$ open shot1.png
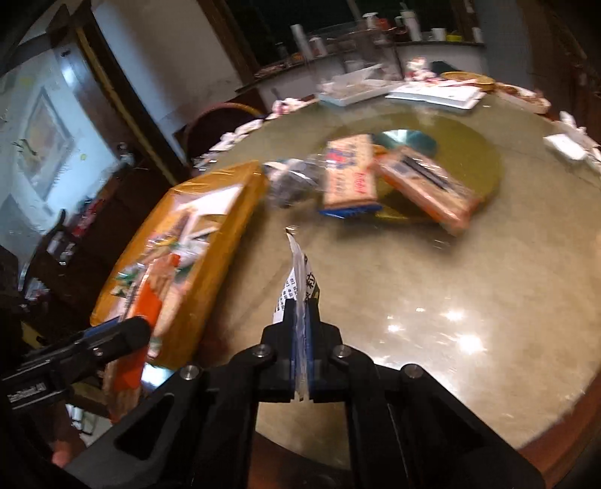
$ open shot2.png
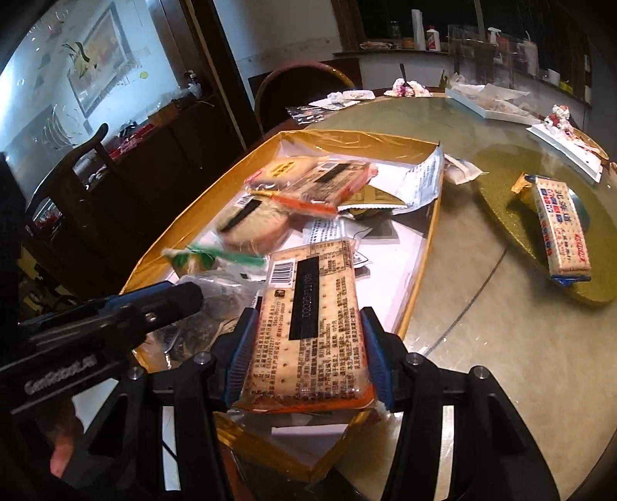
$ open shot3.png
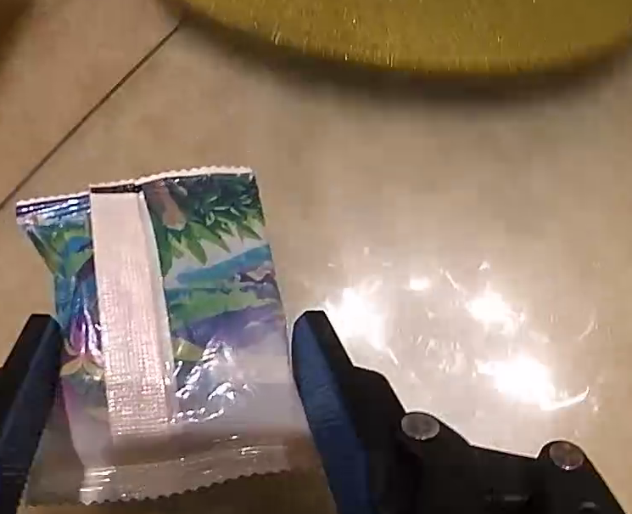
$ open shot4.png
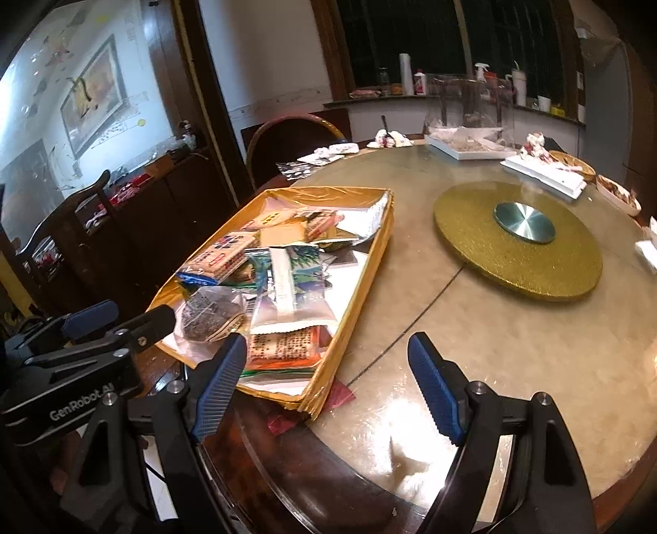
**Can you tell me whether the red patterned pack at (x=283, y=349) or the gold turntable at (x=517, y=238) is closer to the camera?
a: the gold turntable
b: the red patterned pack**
b

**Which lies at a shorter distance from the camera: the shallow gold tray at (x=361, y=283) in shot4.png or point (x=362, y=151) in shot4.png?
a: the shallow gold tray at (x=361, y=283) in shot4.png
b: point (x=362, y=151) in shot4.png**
a

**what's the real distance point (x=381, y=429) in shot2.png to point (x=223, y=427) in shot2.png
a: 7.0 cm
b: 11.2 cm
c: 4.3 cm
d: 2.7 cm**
b

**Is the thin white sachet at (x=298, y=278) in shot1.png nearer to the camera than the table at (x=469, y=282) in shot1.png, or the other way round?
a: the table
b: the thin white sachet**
b

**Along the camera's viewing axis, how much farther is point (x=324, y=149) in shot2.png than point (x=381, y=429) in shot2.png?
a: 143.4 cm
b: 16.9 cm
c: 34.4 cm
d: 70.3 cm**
b

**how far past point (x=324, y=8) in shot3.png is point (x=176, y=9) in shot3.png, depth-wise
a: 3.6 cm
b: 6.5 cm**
a

